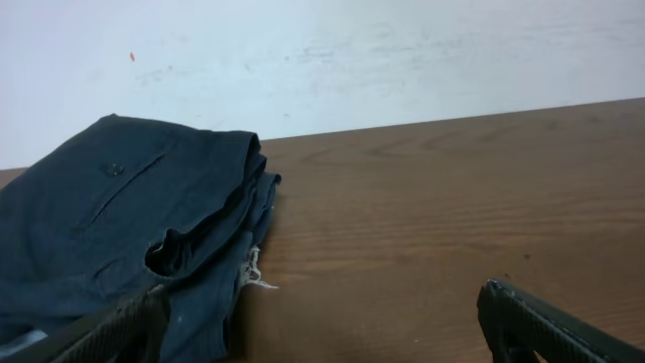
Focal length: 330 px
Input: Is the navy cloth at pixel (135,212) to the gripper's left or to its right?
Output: Left for the navy cloth at pixel (135,212).
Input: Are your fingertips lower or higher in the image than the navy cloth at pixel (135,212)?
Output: The fingertips are lower in the image.
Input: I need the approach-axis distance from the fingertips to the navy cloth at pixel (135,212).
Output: 16.9 cm along the approach axis.
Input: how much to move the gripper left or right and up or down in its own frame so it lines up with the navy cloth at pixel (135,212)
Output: You'd move 16.3 cm to the left and 7.5 cm down.
